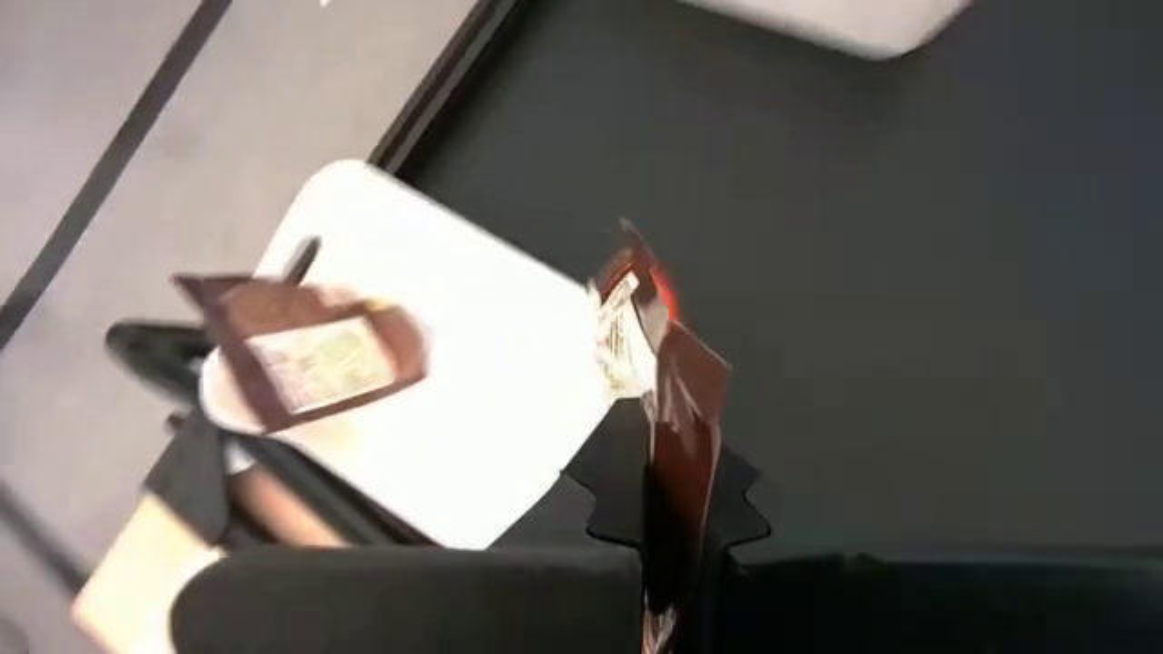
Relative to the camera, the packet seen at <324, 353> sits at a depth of 268 mm.
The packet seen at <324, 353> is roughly 98 mm across.
